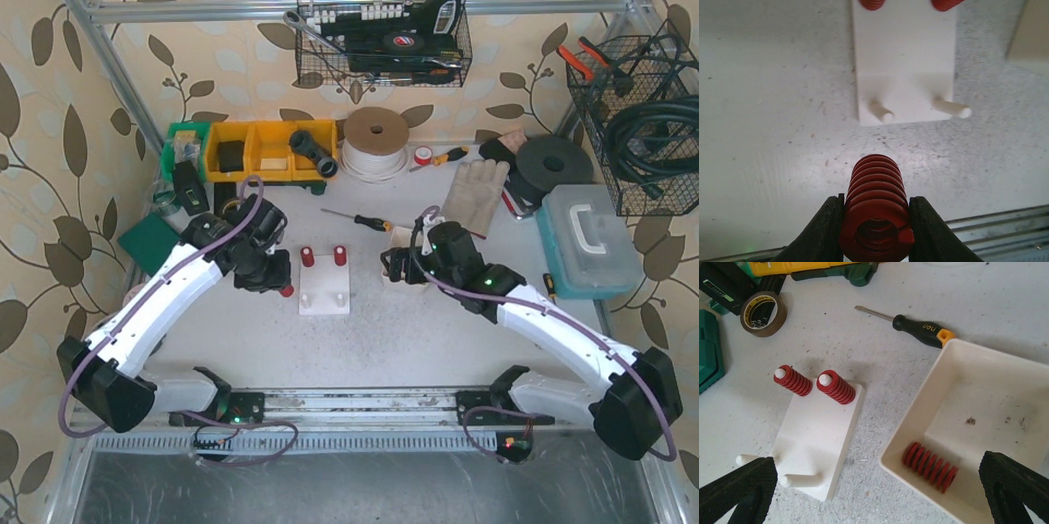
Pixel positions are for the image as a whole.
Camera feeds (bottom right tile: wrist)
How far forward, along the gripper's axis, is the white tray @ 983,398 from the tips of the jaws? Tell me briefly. 0.147 meters in the pointing direction.
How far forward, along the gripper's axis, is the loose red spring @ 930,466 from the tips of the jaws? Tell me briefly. 0.091 meters in the pointing direction.
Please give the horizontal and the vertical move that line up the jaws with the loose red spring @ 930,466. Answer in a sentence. Move the gripper 0.057 meters right and 0.093 meters down.
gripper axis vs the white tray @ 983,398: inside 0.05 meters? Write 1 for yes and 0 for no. 0
